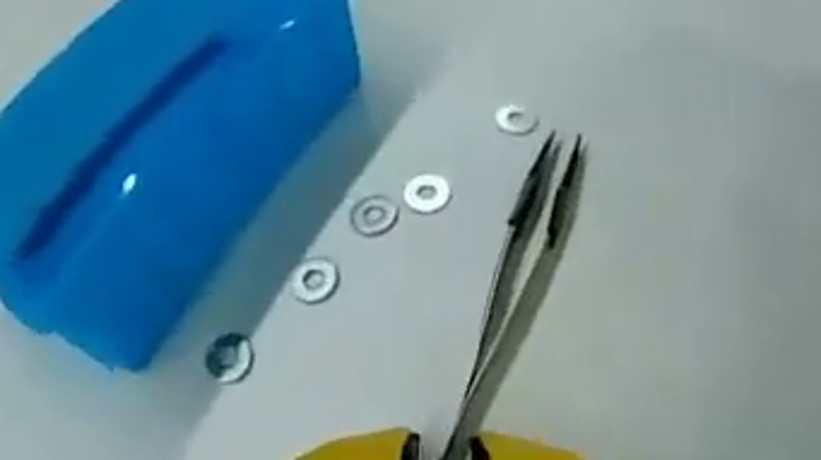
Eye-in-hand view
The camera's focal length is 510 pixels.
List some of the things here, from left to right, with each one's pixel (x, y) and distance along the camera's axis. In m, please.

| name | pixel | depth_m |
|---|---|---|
| metal washer | [229, 360] | 0.142 |
| metal washer | [316, 278] | 0.159 |
| metal washer | [374, 215] | 0.173 |
| metal washer | [424, 193] | 0.178 |
| metal washer | [511, 119] | 0.198 |

